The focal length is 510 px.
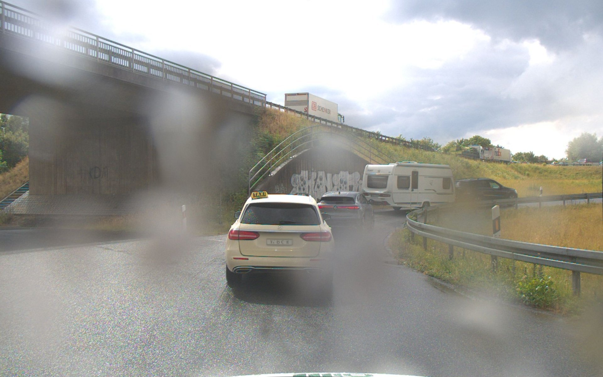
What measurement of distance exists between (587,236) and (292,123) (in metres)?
20.4

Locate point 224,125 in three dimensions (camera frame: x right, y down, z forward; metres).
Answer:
(-4.98, -3.47, 30.89)

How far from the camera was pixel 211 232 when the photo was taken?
61.7 ft

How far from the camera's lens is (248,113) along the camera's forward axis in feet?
108

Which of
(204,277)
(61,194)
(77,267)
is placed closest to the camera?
(204,277)

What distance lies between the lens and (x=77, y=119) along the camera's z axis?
2900 cm

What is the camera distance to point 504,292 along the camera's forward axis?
7.66 m

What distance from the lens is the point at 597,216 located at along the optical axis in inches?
978

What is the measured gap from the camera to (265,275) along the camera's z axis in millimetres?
7719

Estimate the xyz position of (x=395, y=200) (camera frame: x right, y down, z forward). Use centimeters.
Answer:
(472, 78, 2682)

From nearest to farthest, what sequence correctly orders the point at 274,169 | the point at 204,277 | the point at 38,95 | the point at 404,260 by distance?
the point at 204,277 < the point at 404,260 < the point at 38,95 < the point at 274,169

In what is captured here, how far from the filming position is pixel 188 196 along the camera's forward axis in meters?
25.5

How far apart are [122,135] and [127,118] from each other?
99cm

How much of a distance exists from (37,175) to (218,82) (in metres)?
12.4

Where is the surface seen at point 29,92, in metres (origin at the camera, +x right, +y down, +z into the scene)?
(-11.20, -3.57, 20.49)

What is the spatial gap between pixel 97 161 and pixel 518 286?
87.5ft

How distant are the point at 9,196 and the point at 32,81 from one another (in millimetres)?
15290

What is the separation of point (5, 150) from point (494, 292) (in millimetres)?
85387

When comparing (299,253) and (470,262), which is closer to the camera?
(299,253)

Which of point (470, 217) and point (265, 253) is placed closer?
point (265, 253)

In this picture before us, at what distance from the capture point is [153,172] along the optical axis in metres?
27.9

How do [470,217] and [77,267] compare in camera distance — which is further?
[470,217]

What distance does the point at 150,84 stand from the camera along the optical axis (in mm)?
24348
